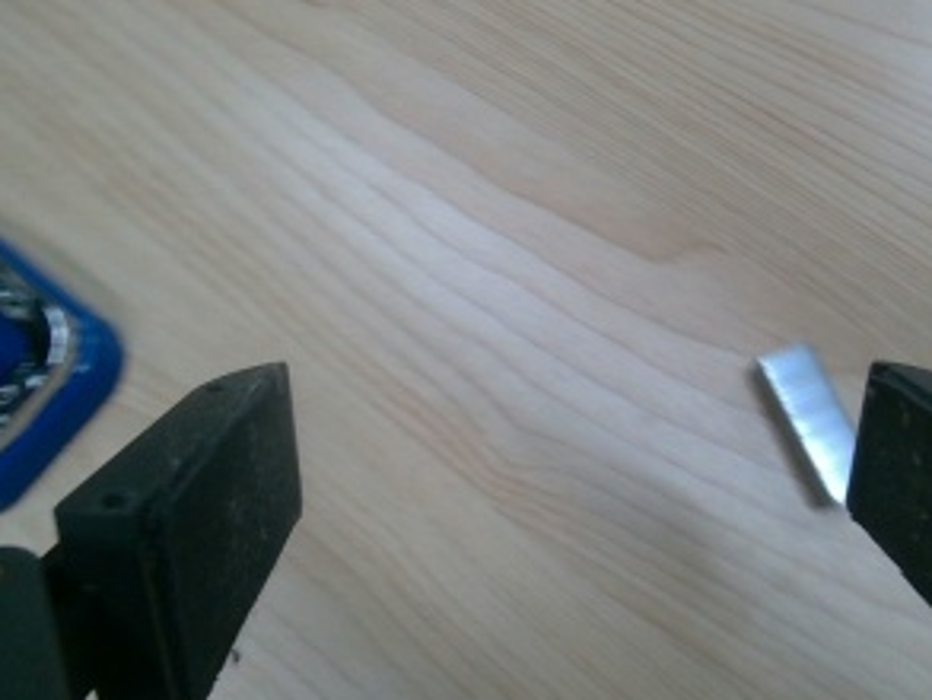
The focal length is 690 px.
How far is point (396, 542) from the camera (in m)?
0.159
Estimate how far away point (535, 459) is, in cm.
16.2
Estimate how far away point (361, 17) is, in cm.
20.2
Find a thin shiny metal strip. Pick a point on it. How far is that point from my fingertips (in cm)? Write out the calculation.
Where the fingertips would meet: at (575, 405), depth ≈ 11.2 cm
Thin shiny metal strip: at (799, 389), depth ≈ 15.6 cm
Ahead = object depth − fingertip depth = 15.6 − 11.2 = 4.4 cm
Right of the fingertips ≈ 5.4 cm
Down from the fingertips ≈ -0.1 cm
Straight-line distance = √(ahead² + right² + down²) = √(4.4² + 5.4² + (-0.1)²) = 7.0 cm
